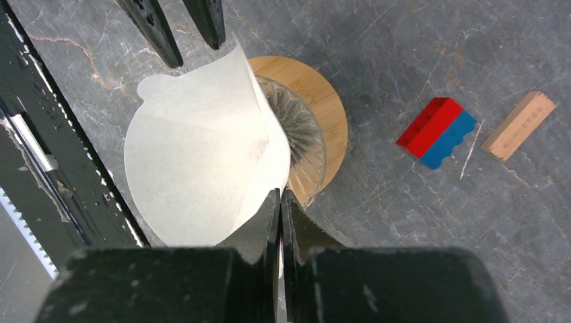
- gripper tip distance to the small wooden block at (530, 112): 12 inches
